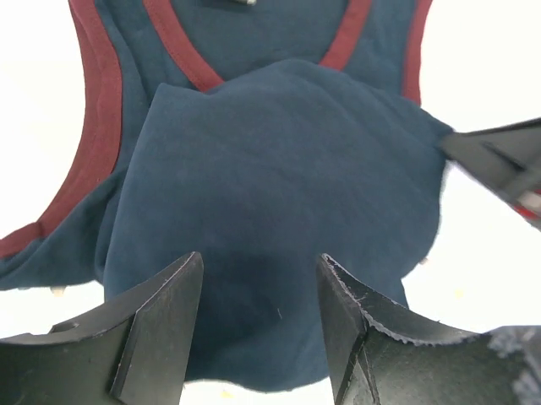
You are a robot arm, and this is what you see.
Tell me the distance from the viewpoint to pixel x=459, y=253. (in mm) Reply in plain English.

From the lens, pixel x=459, y=253 is about 296 mm away.

Which has the lower depth value, pixel x=206, y=168 or pixel x=48, y=294? Reply in plain English.

In this photo, of pixel x=206, y=168 and pixel x=48, y=294, the one closer to the camera is pixel x=206, y=168.

I'm wondering how far pixel x=170, y=180 is from pixel x=426, y=16. (in mm) Reply in plain English.

The segment joining pixel x=426, y=16 and pixel x=170, y=180 has a length of 256 mm.

pixel x=53, y=260 vs pixel x=426, y=16, which is further away
Reply in plain English.

Of the two, pixel x=53, y=260 and pixel x=426, y=16, the farther is pixel x=426, y=16.

Measure how far pixel x=459, y=253 and pixel x=48, y=294 are from each other. (in mm) Reply in plain English.

Taking depth into account, pixel x=459, y=253 and pixel x=48, y=294 are 328 mm apart.

